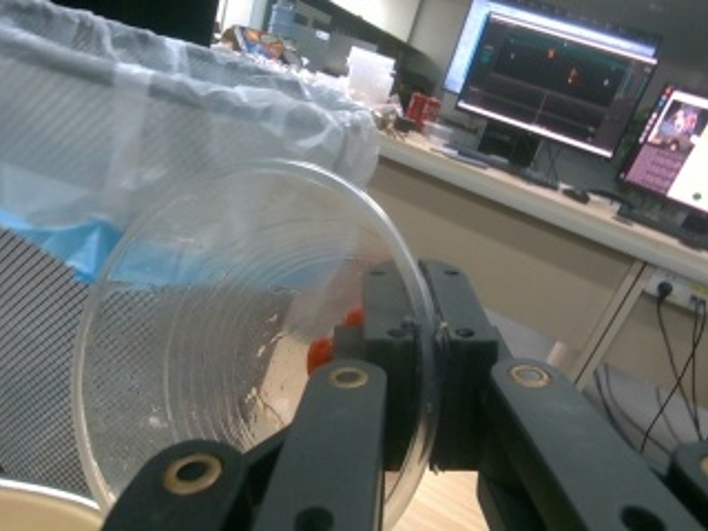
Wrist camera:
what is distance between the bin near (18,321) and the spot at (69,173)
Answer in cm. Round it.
Roughly 9 centimetres.

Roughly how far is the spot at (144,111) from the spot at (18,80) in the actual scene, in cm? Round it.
Roughly 4 centimetres.

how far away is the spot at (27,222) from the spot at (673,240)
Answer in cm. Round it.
Roughly 168 centimetres.

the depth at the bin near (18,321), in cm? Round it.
Roughly 22 centimetres.

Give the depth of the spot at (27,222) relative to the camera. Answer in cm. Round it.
Roughly 17 centimetres.

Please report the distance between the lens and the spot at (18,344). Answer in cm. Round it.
Roughly 23 centimetres.

